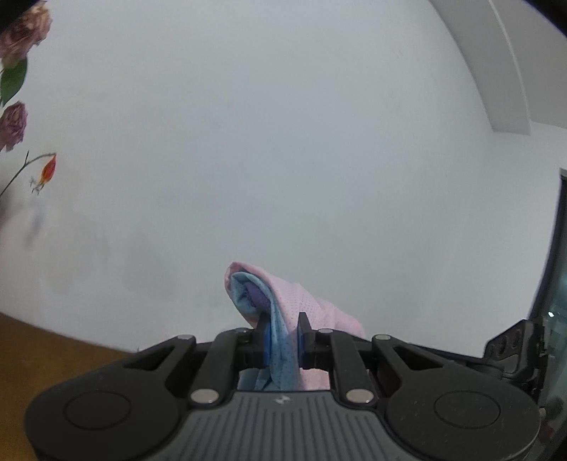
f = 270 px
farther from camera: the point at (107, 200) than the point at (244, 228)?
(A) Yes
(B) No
B
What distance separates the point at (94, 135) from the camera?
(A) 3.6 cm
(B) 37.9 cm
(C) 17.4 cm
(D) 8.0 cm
B
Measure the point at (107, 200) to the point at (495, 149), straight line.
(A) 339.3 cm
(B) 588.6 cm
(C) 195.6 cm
C
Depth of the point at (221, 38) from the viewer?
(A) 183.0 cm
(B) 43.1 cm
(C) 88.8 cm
B
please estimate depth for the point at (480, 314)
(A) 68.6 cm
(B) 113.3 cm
B
